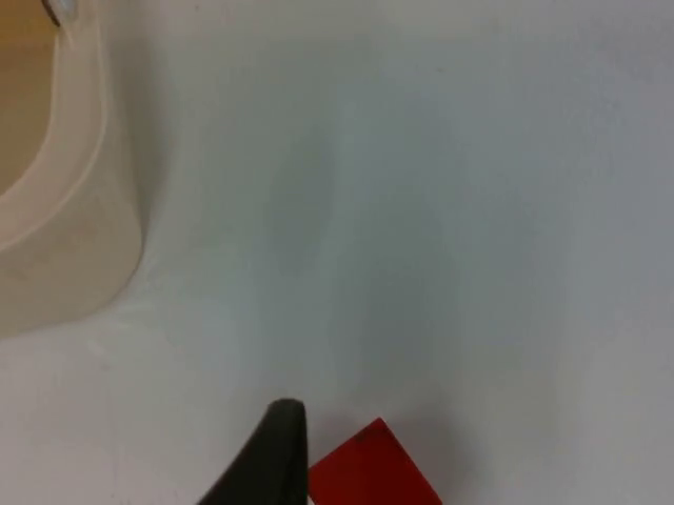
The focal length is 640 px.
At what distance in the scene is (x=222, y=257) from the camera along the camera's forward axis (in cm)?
40.1

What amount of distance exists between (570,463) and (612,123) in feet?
0.78

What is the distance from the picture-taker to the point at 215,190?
421 millimetres

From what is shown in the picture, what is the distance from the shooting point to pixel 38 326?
1.218 feet

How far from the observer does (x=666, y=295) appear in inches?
15.69

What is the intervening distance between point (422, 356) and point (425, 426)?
41 mm

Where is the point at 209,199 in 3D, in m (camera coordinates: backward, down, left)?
(-0.418, -0.047, 0.082)

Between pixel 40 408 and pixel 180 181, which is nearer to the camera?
pixel 40 408

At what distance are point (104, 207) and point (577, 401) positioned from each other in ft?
0.91

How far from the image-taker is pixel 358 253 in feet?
1.33

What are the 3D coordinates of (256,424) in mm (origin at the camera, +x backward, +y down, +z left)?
(-361, 86, 45)

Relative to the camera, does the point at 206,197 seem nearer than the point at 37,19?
No

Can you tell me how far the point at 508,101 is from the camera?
1.497 feet

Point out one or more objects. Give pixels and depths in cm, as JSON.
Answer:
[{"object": "red block", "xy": [374, 468], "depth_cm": 30.7}, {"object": "box", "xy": [64, 231], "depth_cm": 28.2}]

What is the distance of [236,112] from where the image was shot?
44.7cm

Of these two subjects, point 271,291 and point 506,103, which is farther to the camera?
point 506,103

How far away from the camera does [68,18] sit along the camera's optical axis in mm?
296

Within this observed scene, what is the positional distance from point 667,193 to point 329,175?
0.734 ft
